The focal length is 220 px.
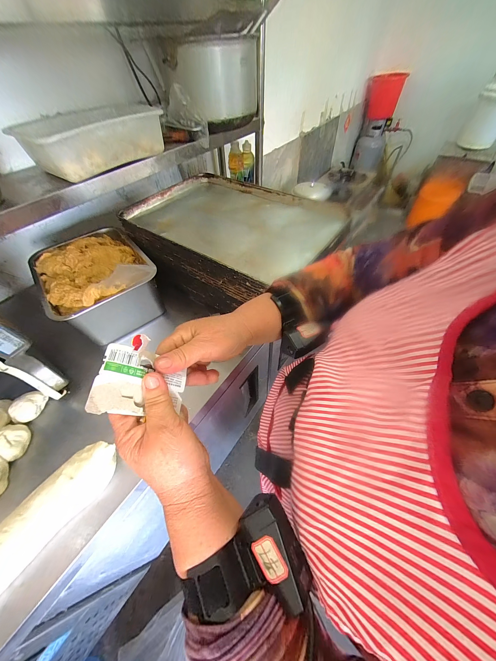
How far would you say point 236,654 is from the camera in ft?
0.48

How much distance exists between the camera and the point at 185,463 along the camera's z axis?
18.8 cm

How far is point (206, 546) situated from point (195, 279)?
55.6 centimetres

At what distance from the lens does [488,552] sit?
0.335 feet

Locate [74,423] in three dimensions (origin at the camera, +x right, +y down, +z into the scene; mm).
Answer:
(-389, 210, 500)

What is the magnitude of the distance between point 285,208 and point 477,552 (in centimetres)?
78.0

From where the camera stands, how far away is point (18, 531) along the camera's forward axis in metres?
0.35

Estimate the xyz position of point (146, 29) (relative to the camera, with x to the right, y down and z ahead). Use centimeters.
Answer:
(-27.9, -83.0, 61.4)

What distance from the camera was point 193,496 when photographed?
18.5cm

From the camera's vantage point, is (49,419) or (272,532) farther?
(49,419)

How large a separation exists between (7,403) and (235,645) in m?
0.66

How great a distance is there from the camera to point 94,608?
560 millimetres

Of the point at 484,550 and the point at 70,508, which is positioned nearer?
the point at 484,550

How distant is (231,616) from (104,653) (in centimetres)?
122.3

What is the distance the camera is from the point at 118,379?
19.9 centimetres

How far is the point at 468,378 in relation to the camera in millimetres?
141

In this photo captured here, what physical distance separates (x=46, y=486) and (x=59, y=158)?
0.69 m

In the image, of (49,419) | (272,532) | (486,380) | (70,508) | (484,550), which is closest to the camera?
(484,550)

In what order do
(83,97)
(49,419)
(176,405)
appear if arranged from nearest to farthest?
(176,405)
(49,419)
(83,97)

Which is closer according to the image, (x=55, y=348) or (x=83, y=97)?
(x=55, y=348)

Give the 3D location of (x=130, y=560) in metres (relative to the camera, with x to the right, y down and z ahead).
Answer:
(-0.306, 0.599, 0.579)

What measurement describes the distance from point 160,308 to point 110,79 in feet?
2.29

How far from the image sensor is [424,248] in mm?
230
